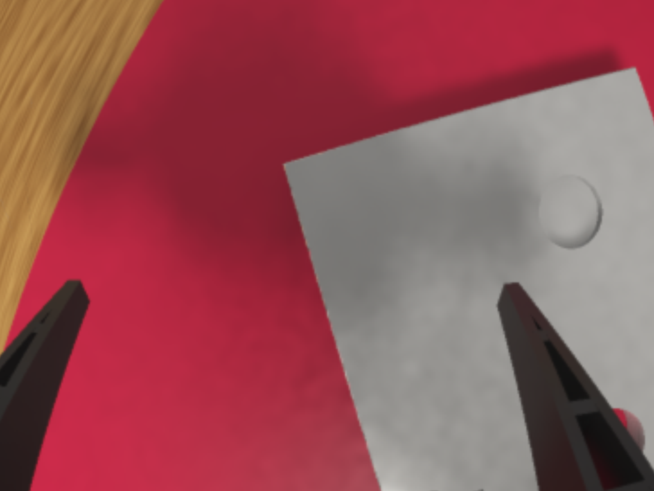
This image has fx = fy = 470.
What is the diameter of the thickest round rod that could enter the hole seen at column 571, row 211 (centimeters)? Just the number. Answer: 2.2
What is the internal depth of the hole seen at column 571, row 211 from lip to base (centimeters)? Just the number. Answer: 0.3
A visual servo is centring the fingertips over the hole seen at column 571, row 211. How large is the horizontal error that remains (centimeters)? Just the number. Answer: 8.4
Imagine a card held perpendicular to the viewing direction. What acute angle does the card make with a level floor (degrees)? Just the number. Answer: 4
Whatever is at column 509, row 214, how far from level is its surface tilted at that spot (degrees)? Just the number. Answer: 0
